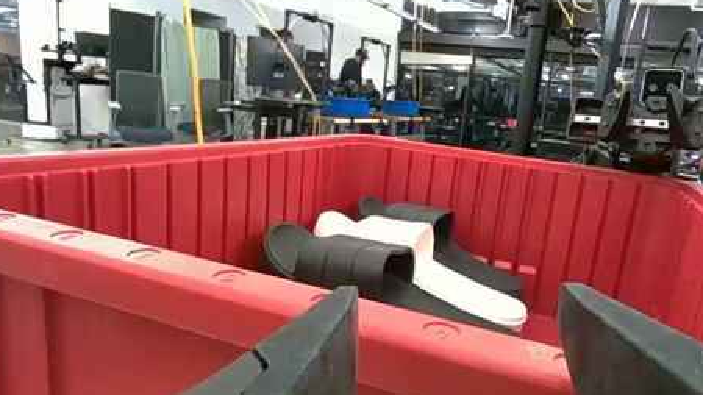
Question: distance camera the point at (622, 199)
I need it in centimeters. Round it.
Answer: 54 centimeters

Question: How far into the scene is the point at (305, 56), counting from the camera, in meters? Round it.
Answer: 4.79 meters

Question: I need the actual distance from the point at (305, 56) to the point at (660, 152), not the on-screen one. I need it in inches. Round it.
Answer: 177 inches

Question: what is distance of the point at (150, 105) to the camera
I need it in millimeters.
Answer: 5233 millimeters

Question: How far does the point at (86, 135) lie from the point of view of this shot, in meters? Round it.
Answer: 6.08 meters

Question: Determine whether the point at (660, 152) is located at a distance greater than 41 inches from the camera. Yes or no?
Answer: no

